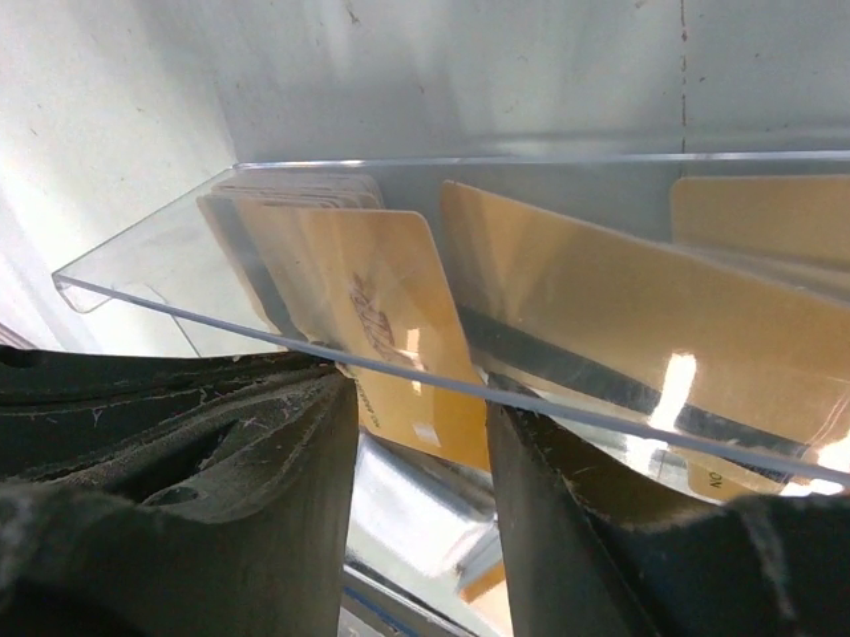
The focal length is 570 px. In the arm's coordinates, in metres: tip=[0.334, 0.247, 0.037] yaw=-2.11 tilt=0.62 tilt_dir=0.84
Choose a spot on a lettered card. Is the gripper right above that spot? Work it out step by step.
Lettered card: pixel (387, 319)
Going straight down, the gripper lands at: (463, 339)
Error right in the picture ≈ -0.008 m
Error up in the picture ≈ 0.022 m
Picture right, in the arm's axes = (cos(yaw), sin(yaw)) = (cos(-2.11), sin(-2.11)) = (-0.513, -0.858)
Picture up, in the arm's axes = (-sin(yaw), cos(yaw)) = (0.858, -0.513)
Move = error right × picture right + error up × picture up = -0.008 × (-0.513, -0.858) + 0.022 × (0.858, -0.513) = (0.023, -0.004) m
Goal = tip + move = (0.334, 0.247) + (0.023, -0.004) = (0.357, 0.243) m
Distance to move = √(0.023² + (-0.004)²) = 0.023 m
Lined up (within 0.02 m)? 0.023 ≥ 0.02, so no
